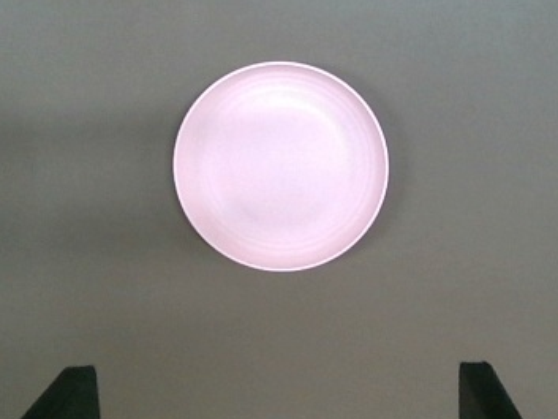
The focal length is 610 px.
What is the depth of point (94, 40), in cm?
56.2
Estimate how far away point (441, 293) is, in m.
0.606
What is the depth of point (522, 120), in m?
0.573
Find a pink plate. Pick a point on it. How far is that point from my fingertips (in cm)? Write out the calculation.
Where the fingertips would meet: at (279, 375), depth ≈ 16.4 cm
Pink plate: at (282, 165), depth ≈ 57.5 cm
Forward = object depth - fingertip depth = 57.5 - 16.4 = 41.1 cm
Right of the fingertips ≈ -2.5 cm
Down from the fingertips ≈ -4.8 cm
Straight-line distance = √(forward² + right² + down²) = √(41.1² + (-2.5)² + (-4.8)²) = 41.5 cm
